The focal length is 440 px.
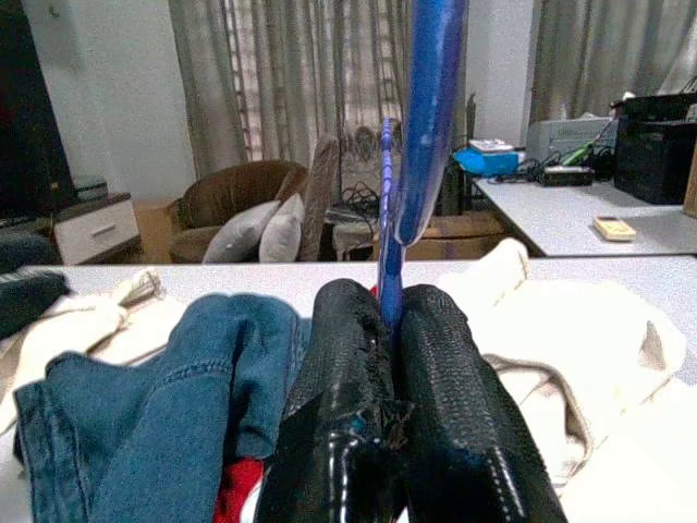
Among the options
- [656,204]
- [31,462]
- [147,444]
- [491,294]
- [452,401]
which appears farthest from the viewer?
[656,204]

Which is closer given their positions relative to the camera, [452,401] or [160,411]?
[452,401]

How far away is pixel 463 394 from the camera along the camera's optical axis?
6.2cm

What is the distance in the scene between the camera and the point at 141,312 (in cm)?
57.3

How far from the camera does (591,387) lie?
0.854 ft

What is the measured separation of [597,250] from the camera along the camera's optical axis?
2.373 feet

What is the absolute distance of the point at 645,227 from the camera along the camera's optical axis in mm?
812

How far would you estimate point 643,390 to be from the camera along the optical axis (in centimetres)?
29.9

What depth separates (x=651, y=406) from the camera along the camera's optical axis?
11.84 inches

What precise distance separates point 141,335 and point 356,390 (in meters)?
0.528

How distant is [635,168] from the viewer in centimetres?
100.9

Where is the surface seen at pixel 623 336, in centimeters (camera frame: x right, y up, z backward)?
(19.5, -5.5, -30.5)

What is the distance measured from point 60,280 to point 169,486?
130mm

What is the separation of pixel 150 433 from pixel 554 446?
206 millimetres

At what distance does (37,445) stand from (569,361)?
0.340 metres

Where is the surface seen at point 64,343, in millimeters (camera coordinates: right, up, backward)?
(-309, -94, -477)

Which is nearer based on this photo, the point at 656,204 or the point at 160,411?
the point at 160,411

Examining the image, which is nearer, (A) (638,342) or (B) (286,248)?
(A) (638,342)

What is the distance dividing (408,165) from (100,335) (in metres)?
0.539

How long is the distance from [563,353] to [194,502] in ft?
0.728

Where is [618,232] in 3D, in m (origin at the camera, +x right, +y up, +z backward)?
(0.476, 0.044, -0.761)

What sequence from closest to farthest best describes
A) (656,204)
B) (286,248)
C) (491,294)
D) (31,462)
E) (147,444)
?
(147,444) < (31,462) < (491,294) < (656,204) < (286,248)

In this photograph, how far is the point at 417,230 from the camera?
76 millimetres
